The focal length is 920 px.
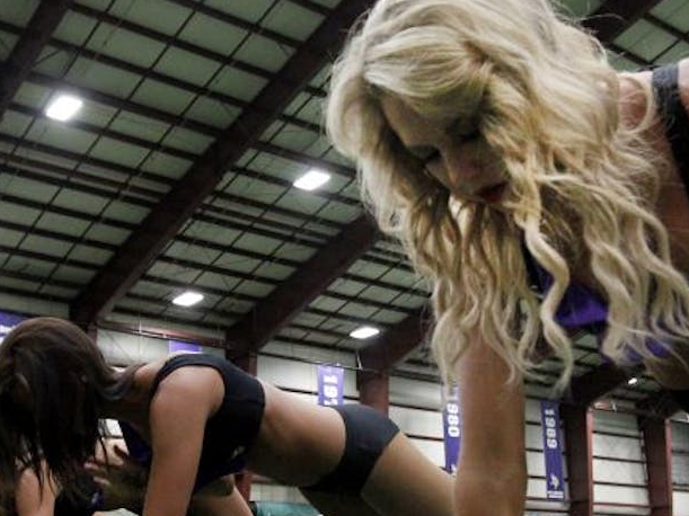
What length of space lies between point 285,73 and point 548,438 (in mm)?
14058

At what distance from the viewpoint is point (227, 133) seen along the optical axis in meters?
16.5

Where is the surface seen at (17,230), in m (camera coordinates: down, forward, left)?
(-0.48, 18.79, 6.31)

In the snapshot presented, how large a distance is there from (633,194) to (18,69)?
45.8 ft

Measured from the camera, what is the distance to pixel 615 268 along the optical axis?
1.31 metres

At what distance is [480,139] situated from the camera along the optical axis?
4.57ft

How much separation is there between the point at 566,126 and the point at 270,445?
7.07ft

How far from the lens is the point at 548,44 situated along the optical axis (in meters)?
1.45

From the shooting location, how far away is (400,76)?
1358mm

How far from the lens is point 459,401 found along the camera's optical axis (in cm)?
157

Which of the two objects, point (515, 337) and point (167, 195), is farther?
point (167, 195)

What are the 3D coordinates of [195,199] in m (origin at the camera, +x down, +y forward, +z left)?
(-1.00, 17.03, 2.62)

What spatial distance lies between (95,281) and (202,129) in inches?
210

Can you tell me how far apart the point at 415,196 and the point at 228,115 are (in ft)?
50.0

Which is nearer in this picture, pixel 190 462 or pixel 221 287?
pixel 190 462

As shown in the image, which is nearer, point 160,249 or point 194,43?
point 194,43

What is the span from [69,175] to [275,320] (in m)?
5.83

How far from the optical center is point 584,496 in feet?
81.7

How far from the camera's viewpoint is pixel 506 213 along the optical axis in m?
1.47

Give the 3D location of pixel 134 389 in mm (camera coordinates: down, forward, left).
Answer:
(424, 2982, 662)

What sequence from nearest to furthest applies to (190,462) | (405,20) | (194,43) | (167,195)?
(405,20) < (190,462) < (194,43) < (167,195)

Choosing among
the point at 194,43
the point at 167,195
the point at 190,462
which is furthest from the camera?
the point at 167,195

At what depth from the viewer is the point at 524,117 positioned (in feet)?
4.34
